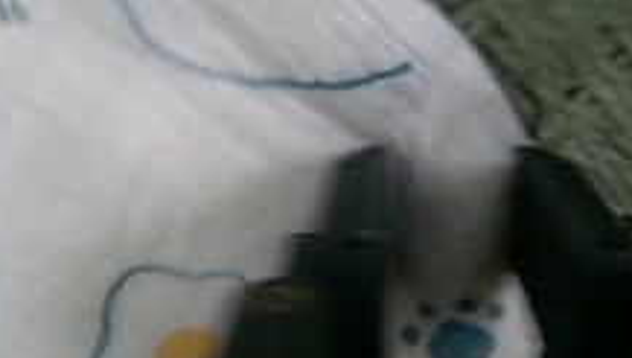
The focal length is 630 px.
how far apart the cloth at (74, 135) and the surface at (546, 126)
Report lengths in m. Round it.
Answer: 0.08
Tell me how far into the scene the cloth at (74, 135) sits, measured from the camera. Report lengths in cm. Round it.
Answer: 9
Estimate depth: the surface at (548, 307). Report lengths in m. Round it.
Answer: 0.08
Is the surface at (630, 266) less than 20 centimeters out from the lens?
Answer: Yes.
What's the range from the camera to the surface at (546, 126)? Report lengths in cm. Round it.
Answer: 11
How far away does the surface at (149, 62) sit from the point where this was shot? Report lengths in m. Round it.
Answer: 0.09
